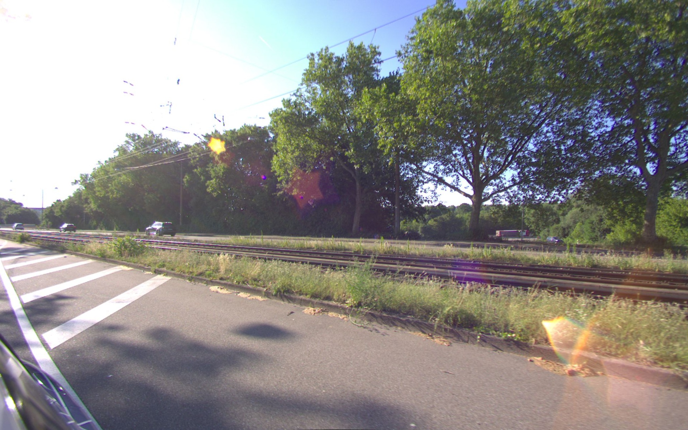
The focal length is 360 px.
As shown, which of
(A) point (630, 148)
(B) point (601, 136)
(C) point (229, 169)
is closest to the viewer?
(B) point (601, 136)

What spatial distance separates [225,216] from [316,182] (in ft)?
62.1

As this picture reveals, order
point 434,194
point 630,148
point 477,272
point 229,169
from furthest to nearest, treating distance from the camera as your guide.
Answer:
1. point 229,169
2. point 434,194
3. point 630,148
4. point 477,272

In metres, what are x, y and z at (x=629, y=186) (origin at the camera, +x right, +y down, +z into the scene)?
(21.31, -1.96, 26.17)

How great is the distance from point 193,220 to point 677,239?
55836mm

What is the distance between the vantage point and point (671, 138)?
70.7ft

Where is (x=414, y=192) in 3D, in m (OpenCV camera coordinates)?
(7.41, -2.05, 35.17)

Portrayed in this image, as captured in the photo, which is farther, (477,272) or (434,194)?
(434,194)

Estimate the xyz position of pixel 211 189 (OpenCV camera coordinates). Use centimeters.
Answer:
(-1694, -311, 4759)

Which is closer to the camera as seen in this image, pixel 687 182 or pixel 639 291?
pixel 639 291

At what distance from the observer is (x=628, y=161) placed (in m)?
23.0

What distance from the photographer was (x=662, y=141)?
69.2 feet

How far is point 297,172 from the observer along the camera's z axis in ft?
110

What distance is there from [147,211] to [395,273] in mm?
60108

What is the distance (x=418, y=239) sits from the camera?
101 ft

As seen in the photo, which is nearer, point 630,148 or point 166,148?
point 630,148

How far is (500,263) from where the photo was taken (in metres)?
11.6

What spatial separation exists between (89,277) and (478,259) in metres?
11.9

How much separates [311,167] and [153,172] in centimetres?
4112

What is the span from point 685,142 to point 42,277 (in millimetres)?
36026

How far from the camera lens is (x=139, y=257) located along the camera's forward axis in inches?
485

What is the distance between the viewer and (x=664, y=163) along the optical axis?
82.1 feet

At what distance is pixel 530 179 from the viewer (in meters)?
27.4
